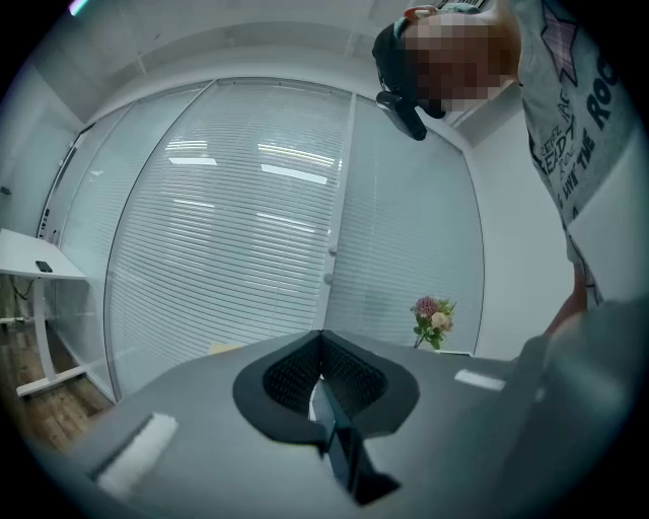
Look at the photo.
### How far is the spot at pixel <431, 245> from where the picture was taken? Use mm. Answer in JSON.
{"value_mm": 689}

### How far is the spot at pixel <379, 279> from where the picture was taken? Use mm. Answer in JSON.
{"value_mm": 619}

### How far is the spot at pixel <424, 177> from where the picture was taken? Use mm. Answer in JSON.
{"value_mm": 749}

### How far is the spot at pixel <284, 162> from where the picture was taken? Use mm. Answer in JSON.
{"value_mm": 608}

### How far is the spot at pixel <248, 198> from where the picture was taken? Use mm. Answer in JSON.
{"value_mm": 561}

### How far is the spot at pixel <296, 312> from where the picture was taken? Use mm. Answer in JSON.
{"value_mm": 541}

